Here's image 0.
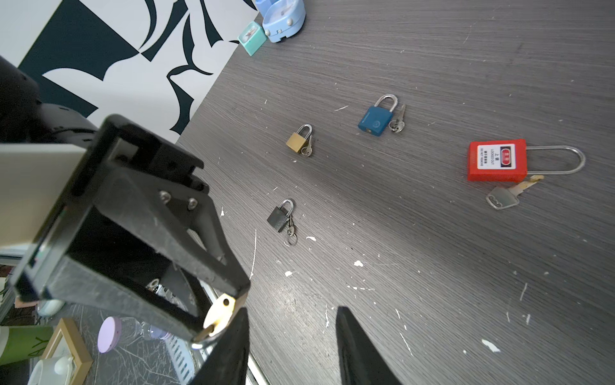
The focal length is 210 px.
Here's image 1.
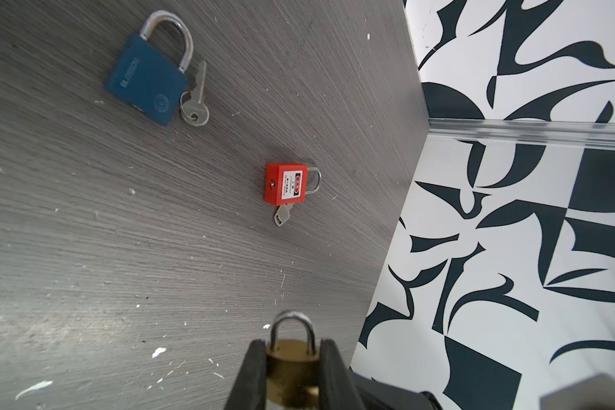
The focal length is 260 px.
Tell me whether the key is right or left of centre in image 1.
left
